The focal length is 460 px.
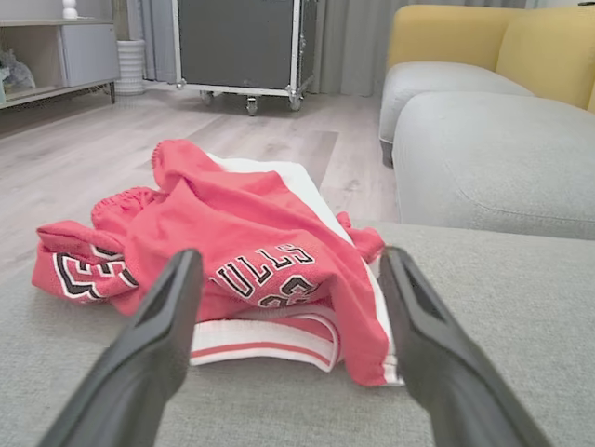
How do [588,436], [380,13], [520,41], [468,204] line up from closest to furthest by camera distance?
[588,436]
[468,204]
[520,41]
[380,13]

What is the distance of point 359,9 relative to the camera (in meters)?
3.42

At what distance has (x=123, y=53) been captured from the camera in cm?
299.4

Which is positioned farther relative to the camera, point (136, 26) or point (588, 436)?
point (136, 26)

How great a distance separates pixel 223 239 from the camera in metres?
0.26

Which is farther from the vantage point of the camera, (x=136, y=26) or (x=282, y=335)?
(x=136, y=26)

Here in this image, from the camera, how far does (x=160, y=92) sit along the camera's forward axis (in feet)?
10.69

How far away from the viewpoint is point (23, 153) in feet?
6.10

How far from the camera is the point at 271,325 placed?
257mm

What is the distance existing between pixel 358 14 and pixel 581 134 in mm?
2824

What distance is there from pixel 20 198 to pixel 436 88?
58.78 inches

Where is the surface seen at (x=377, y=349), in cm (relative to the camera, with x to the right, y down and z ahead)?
(4.3, 6.8, 24.5)

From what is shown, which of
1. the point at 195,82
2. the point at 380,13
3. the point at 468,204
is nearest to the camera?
the point at 468,204

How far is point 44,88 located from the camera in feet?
7.54

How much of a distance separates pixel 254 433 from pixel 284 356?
4.2 centimetres

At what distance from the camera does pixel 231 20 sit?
251.5 centimetres

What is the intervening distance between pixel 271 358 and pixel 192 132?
212.8 cm

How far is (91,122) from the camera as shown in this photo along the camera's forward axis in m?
2.40

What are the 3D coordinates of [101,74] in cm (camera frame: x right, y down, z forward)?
(-114.6, -87.6, 263.3)

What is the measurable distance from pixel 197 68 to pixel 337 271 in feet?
8.71

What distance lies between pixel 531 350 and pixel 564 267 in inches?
5.54

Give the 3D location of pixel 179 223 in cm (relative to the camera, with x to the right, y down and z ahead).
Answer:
(-7.0, 0.0, 26.8)
